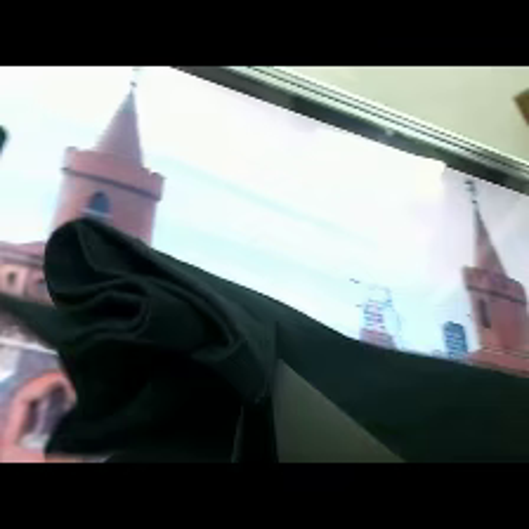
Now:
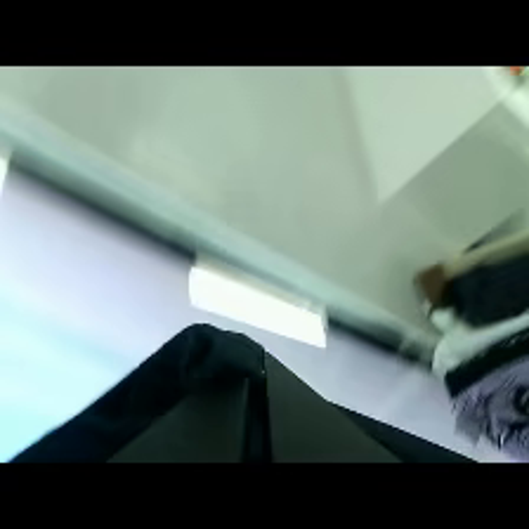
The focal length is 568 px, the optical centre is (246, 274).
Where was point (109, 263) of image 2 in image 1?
[181, 83]
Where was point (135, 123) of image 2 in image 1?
out of view
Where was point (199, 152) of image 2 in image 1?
out of view
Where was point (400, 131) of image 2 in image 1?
out of view
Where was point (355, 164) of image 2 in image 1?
out of view
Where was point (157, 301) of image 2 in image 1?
[226, 116]
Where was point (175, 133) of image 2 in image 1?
out of view
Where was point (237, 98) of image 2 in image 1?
out of view
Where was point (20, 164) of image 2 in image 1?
out of view
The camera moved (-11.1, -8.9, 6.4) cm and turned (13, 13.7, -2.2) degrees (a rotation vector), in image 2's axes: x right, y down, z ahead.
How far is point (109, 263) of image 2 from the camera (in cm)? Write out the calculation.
Match in image 1: (181, 83)
Lens distortion: small
Without the rotation = (181, 83) rotated by (-13, -13.7, 2.2) degrees = (48, 208)
Shift in x = 48 - 109 = -61 px
Pixels from centre = 48 - 246 = -198 px
Depth = (focal length × move right - pixels from centre × move ahead) / shift = (568 × (-11.1) - (-198) × 6.4) / (-61) = (-6304.8 - (-1267.2)) / (-61) = -5037.6 / (-61) = 82.6 cm
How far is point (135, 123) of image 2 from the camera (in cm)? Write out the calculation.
Match in image 1: out of view, so can't triangulate
Depth by eye ≈ 90.2 cm
